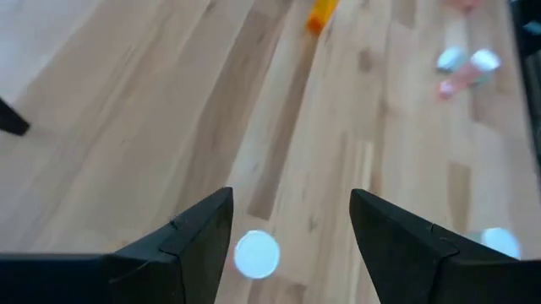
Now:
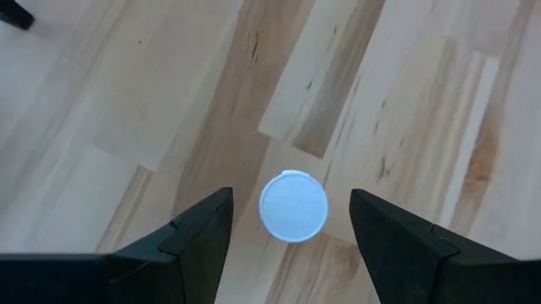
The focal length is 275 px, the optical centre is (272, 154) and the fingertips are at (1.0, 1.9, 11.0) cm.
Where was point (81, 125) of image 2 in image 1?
[72, 211]
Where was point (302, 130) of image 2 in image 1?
[252, 201]
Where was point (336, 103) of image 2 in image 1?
[274, 180]
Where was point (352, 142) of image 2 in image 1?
[288, 207]
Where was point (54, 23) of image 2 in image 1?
[48, 128]
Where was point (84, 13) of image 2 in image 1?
[76, 119]
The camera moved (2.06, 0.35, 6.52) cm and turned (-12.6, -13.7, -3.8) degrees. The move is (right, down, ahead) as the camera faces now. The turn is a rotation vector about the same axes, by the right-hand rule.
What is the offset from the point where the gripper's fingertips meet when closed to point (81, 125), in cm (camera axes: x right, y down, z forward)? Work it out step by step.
Match in image 1: (72, 211)
Lens distortion: small
With the camera's turn undone = (72, 211) rotated by (12.6, 13.7, 3.8) degrees = (160, 137)
Shift in x = 160 - 81 = 79 px
Pixels from centre = 160 - 272 = -112 px
Depth = (focal length * move right - pixels from centre * move ahead) / shift = (275 * 2.06 - (-112) * 6.52) / 79 = (566.5 - (-730.24)) / 79 = 1296.74 / 79 = 16.4 cm
Right of the camera: about -11.5 cm
Down from the camera: about -1.8 cm
Offset = (right, down, depth) - fingertips = (-11.5, -1.8, 16.4) - (1.0, 1.9, 11.0) = (-12.5, -3.7, 5.4) cm
Between the fingers? no
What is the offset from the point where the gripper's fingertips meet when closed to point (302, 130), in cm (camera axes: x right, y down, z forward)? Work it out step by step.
Match in image 1: (252, 201)
Lens distortion: small
With the camera's turn undone = (252, 201) rotated by (12.6, 13.7, 3.8) degrees = (317, 141)
Shift in x = 317 - 302 = 15 px
Pixels from centre = 317 - 272 = 45 px
Depth = (focal length * move right - pixels from centre * move ahead) / shift = (275 * 2.06 - 45 * 6.52) / 15 = (566.5 - 293.4) / 15 = 273.1 / 15 = 18.2 cm
Right of the camera = (x - centre x) * depth / focal length = (302 - 272) * 18.2 / 275 = 2.0 cm
Down from the camera = (y - centre y) * depth / focal length = (130 - 154) * 18.2 / 275 = -1.6 cm
Offset = (right, down, depth) - fingertips = (2.0, -1.6, 18.2) - (1.0, 1.9, 11.0) = (1.0, -3.5, 7.2) cm
Between the fingers? no
